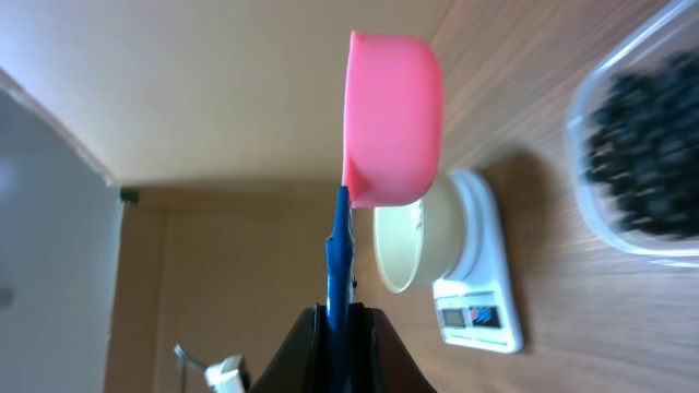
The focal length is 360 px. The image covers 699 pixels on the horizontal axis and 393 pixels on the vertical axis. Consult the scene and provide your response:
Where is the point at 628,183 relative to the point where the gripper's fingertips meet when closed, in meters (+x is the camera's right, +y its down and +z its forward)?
(0.148, -0.041, 0.088)

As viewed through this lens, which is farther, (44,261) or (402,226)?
(44,261)

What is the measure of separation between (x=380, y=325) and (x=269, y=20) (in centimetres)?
56.6

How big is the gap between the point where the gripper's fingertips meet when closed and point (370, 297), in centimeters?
88.8

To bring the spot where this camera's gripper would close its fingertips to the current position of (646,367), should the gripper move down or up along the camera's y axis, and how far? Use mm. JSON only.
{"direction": "down", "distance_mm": 84}

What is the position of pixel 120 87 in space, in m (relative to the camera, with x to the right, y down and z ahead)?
(-0.444, -0.213, 0.692)

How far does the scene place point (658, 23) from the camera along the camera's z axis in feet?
0.557

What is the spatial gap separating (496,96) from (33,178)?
8.992 feet

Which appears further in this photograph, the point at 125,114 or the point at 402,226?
the point at 125,114

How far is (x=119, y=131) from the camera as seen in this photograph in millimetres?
850

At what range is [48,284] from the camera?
2.062 meters

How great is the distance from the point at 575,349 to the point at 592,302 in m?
0.048

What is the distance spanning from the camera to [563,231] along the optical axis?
316mm

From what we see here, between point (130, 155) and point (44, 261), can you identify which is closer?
point (130, 155)

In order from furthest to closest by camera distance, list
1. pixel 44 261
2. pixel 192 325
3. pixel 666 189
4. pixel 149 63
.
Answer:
pixel 44 261 > pixel 192 325 > pixel 149 63 > pixel 666 189

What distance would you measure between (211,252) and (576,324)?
42.01 inches

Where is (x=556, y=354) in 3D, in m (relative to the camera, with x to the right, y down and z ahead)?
(0.193, 0.145, 0.321)

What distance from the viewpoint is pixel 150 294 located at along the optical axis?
3.621 feet

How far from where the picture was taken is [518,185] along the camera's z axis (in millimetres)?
376

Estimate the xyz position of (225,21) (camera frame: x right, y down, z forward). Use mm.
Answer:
(-185, -269, 542)

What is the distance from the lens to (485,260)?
15.44 inches

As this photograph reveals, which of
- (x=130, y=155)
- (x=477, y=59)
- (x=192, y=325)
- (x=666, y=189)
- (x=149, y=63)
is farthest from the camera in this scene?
(x=192, y=325)

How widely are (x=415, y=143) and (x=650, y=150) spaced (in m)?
0.138

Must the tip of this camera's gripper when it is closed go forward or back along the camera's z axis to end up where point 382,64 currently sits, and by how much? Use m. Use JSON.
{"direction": "forward", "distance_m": 0.033}

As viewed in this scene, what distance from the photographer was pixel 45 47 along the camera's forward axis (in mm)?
581

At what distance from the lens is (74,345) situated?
201.3cm

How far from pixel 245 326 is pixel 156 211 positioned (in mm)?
478
